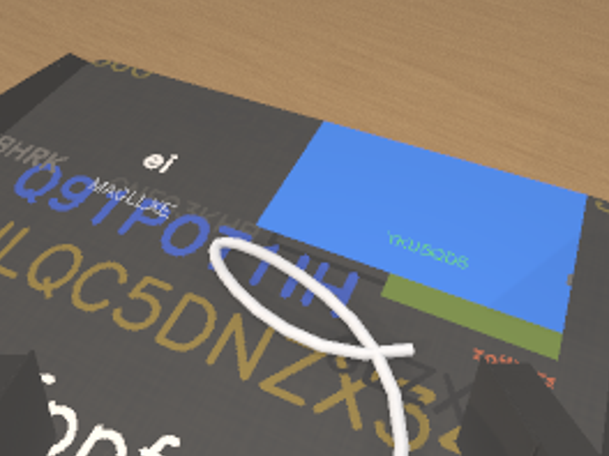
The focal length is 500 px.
Question: If I'm looking through this camera, how far away is the spot at pixel <319, 180>? A rough figure will do.
Answer: about 26 cm

Question: Guess how far the spot at pixel <441, 56> is from the lens. A rough figure will do.
Answer: about 189 cm

Question: depth from camera for the spot at pixel <104, 51>
A rough figure will do.
Answer: about 184 cm

Question: please estimate depth for the spot at pixel <317, 28>
A rough figure will do.
Answer: about 199 cm

Question: The spot at pixel <268, 31> — depth? A rough figure will do.
Answer: about 197 cm

